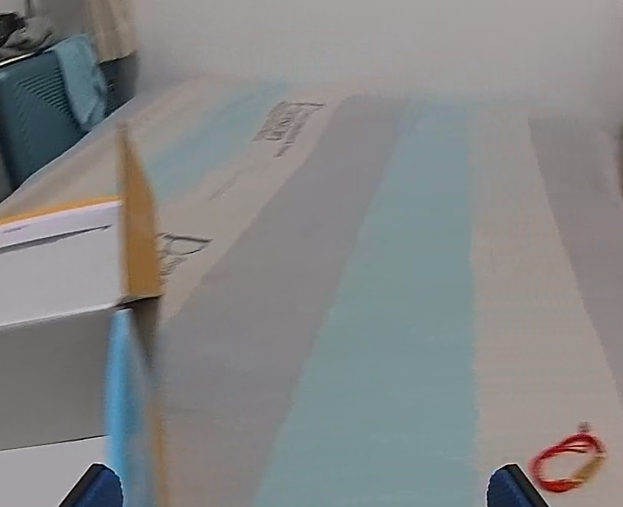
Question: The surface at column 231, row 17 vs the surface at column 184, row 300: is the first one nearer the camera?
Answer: no

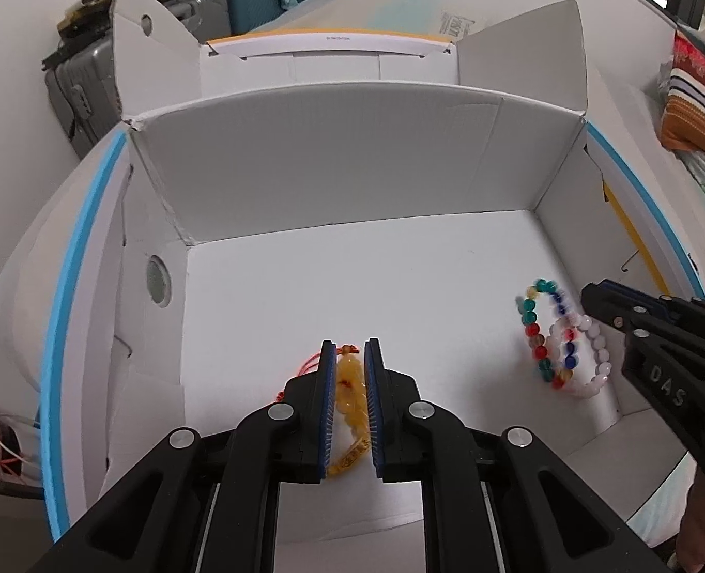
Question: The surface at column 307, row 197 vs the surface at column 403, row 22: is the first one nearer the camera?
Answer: yes

